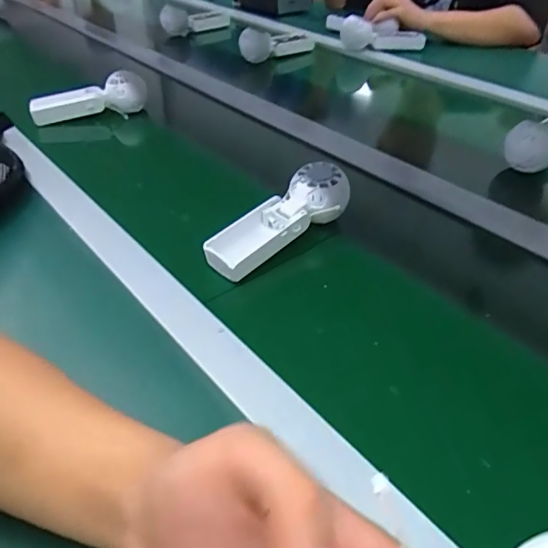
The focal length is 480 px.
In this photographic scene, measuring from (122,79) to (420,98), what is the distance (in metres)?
0.891

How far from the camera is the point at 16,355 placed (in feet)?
0.899

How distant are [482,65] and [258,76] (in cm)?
51.4

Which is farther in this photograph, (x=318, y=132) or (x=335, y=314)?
(x=318, y=132)

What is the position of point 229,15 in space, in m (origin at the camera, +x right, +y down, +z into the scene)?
(-0.110, -0.634, 1.172)

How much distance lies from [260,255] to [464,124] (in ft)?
3.241

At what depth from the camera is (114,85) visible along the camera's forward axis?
739 millimetres

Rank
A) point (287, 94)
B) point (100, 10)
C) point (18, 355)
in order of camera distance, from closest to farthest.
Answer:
1. point (18, 355)
2. point (287, 94)
3. point (100, 10)

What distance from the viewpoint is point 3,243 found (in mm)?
487

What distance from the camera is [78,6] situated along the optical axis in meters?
1.913

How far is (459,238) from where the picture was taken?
0.531 m

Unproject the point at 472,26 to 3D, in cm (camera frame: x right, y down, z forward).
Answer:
(42.7, -53.2, 102.5)

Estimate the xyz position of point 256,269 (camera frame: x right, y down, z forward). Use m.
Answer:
(-0.017, -0.004, 0.463)

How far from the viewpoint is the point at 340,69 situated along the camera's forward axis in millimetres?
1062

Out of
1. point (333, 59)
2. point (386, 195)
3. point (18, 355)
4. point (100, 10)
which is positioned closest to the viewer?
point (18, 355)

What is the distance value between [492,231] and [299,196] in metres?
0.213

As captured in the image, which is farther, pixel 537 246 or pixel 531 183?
pixel 531 183

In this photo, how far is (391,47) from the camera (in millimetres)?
1008

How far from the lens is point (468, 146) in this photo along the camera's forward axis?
125.2 cm

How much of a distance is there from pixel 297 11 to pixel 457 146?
572 millimetres

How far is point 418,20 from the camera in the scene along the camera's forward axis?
39.94 inches

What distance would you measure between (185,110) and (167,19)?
31.2 centimetres

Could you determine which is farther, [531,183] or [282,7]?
[282,7]
